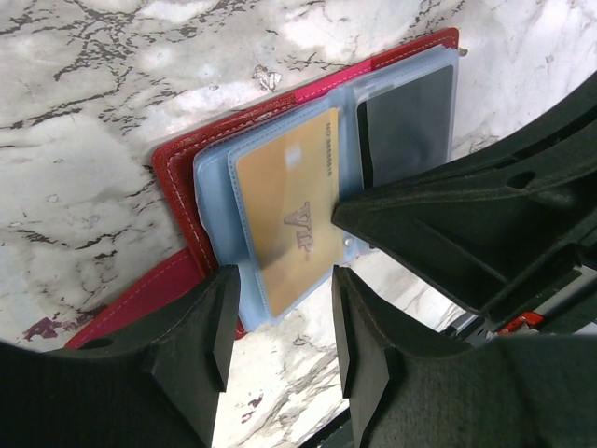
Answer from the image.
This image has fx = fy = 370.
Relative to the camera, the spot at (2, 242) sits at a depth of 4.1 in.
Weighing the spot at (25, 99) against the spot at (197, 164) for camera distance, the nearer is the spot at (25, 99).
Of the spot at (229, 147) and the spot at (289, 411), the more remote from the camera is the spot at (289, 411).
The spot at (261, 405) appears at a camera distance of 9.0 in.
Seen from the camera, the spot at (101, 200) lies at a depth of 4.5 in.
